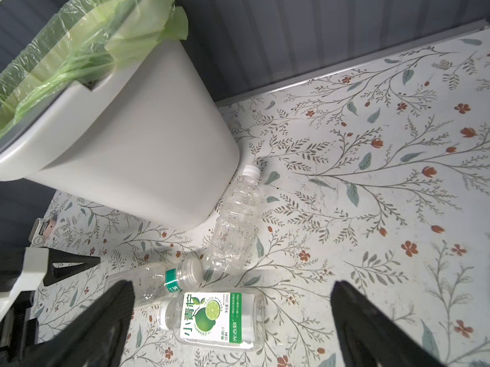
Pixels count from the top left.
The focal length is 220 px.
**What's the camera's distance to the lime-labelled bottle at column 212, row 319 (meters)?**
around 0.293 meters

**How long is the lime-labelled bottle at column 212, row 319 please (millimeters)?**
around 156 millimeters

